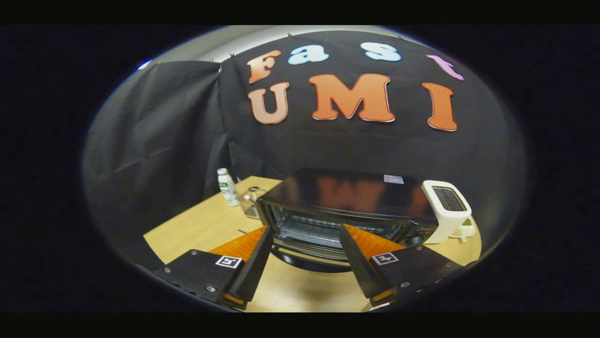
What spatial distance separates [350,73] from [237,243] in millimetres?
648

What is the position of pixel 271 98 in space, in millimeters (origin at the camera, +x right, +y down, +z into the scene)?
(-161, -427, 652)

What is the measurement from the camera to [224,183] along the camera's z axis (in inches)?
21.40

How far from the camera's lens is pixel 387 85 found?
405 millimetres

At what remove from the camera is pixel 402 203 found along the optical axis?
0.240 metres

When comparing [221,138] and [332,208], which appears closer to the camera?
[332,208]

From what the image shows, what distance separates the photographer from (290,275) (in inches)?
11.04

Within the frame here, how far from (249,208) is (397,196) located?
46.1 cm

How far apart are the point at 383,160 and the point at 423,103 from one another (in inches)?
12.87

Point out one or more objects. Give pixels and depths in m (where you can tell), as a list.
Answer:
- white toaster (445,209)
- bottle (227,187): 0.550 m
- tabletop (197,230): 0.440 m

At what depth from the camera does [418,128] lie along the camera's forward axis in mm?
434

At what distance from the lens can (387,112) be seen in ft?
1.518

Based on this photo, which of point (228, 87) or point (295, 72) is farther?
point (228, 87)

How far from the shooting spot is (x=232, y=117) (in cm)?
83.1

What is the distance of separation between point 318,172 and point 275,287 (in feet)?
1.167

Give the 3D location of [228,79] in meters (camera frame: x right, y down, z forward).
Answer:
(-0.475, -0.687, 0.687)

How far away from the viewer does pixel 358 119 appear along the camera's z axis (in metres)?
0.533

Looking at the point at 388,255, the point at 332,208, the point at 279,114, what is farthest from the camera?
the point at 279,114
